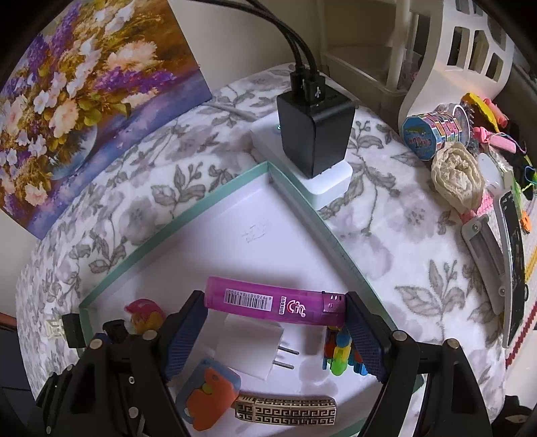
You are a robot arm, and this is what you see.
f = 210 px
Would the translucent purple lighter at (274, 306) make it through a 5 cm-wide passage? yes
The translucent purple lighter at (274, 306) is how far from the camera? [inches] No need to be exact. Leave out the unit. 4
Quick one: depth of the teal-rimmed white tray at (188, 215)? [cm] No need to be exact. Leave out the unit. 18
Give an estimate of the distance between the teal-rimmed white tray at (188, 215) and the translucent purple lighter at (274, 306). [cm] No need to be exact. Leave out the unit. 12
